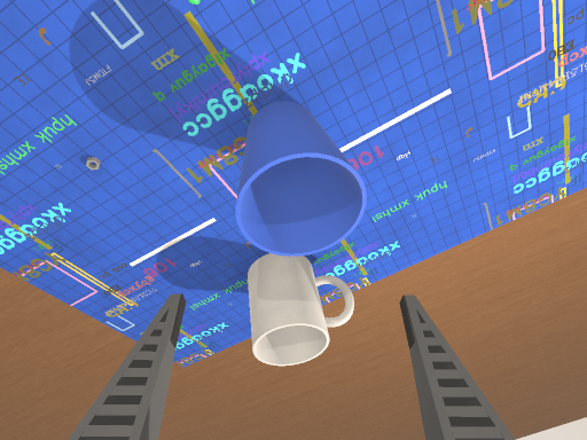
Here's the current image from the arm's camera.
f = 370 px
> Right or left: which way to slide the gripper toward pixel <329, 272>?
Right
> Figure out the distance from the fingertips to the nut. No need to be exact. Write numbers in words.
Two hundred sixty-five millimetres
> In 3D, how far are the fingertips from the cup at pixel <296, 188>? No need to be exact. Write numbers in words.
Two hundred five millimetres
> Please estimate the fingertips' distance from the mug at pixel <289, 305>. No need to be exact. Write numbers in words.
Two hundred fifty-two millimetres
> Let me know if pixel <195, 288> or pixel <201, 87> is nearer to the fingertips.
Pixel <201, 87>
